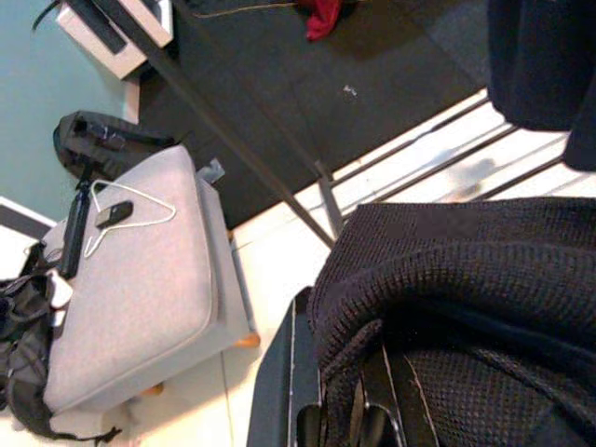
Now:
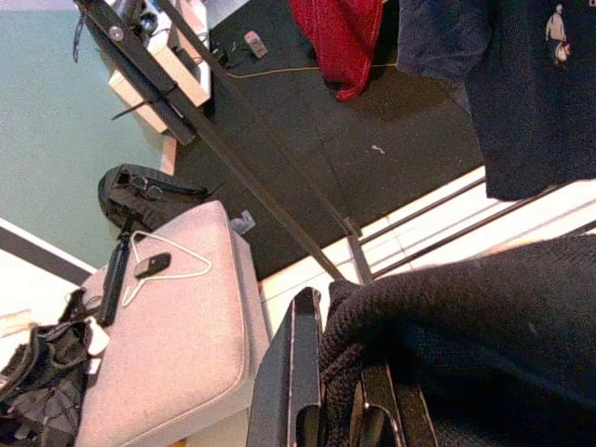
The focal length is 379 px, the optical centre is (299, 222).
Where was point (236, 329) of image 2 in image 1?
[202, 274]
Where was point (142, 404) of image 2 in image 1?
[109, 352]
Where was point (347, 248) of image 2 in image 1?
[318, 192]
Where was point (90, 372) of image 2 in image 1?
[55, 324]
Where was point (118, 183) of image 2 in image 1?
[75, 132]
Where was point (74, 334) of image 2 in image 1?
[33, 287]
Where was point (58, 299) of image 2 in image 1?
[17, 254]
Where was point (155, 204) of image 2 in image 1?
[117, 153]
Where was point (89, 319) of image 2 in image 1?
[51, 272]
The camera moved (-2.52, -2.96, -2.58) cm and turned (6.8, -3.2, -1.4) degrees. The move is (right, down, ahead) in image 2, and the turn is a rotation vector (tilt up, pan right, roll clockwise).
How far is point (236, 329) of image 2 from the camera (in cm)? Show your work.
In image 1: (202, 274)
Lens distortion: small
Corrected for the turn = (202, 274) rotated by (-6.8, 3.2, 1.4) degrees = (221, 318)
Shift in x = 221 - 236 = -15 px
Pixels from centre = 221 - 299 = -78 px
Depth = (focal length × move right - pixels from centre × move ahead) / shift = (379 × (-2.52) - (-78) × (-2.58)) / (-15) = (-955.08 - 201.24) / (-15) = -1156.32 / (-15) = 77.1 cm
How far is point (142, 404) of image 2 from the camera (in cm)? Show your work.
In image 1: (109, 352)
Lens distortion: small
Corrected for the turn = (109, 352) rotated by (-6.8, 3.2, 1.4) degrees = (123, 396)
Shift in x = 123 - 142 = -19 px
Pixels from centre = 123 - 299 = -176 px
Depth = (focal length × move right - pixels from centre × move ahead) / shift = (379 × (-2.52) - (-176) × (-2.58)) / (-19) = (-955.08 - 454.08) / (-19) = -1409.16 / (-19) = 74.2 cm
